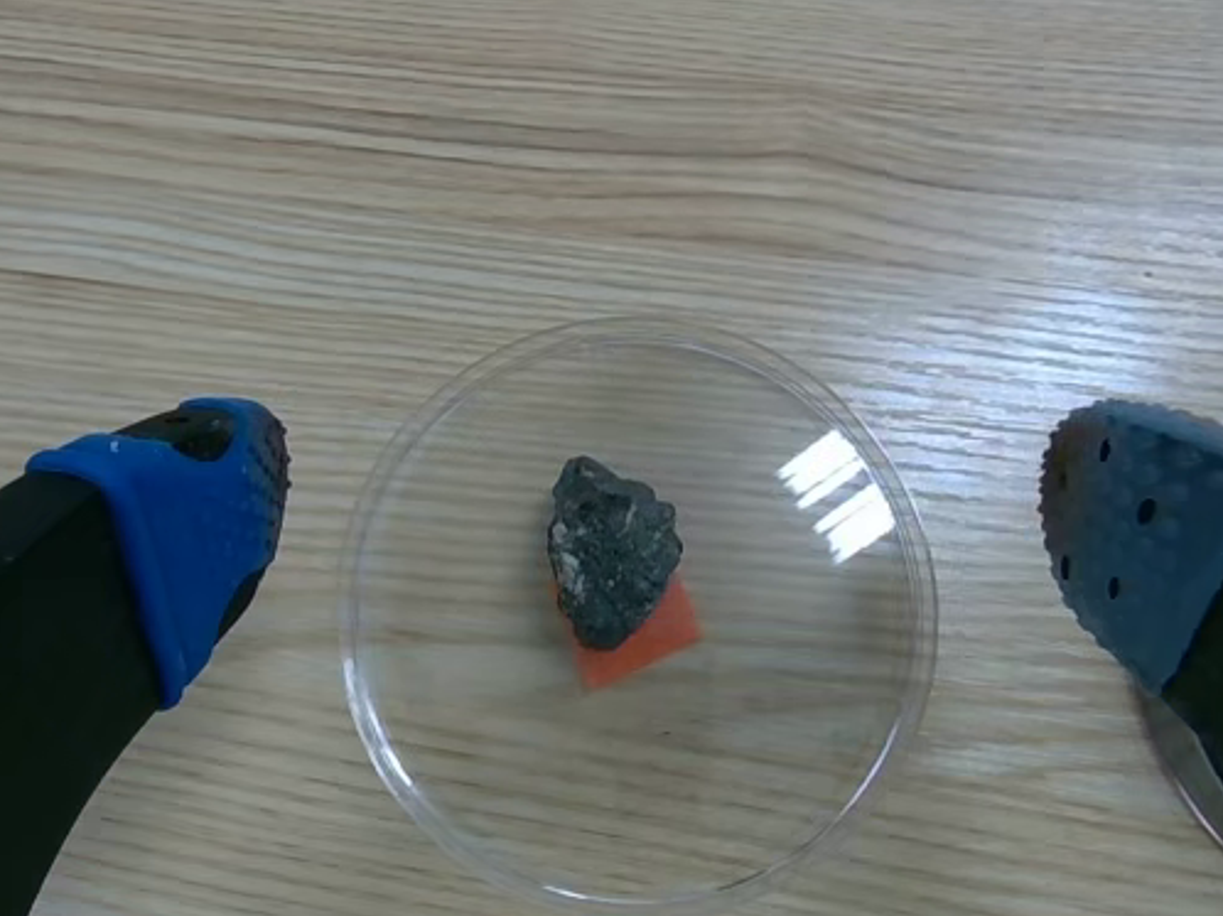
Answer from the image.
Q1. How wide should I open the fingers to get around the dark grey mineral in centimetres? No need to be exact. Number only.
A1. 2

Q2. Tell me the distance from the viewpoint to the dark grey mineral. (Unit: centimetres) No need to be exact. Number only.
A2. 15

